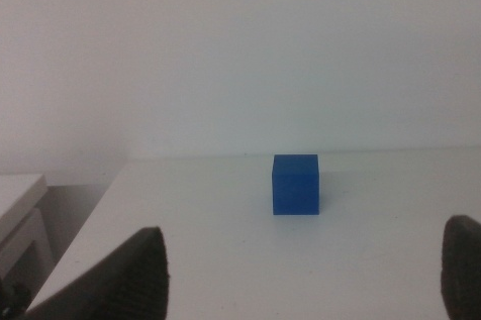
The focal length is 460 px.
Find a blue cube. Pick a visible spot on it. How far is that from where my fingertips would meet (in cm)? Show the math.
Where the fingertips would meet: at (307, 257), depth: about 11.9 cm
Blue cube: at (295, 184), depth: about 48.6 cm
Ahead = object depth - fingertip depth = 48.6 - 11.9 = 36.7 cm
Right of the fingertips: about -0.1 cm
Down from the fingertips: about 1.8 cm
Distance = sqrt(ahead^2 + right^2 + down^2) = sqrt(36.7^2 + (-0.1)^2 + 1.8^2) = 36.7 cm
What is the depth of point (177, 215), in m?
0.52
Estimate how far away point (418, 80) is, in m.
0.61
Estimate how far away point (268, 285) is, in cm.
40.3
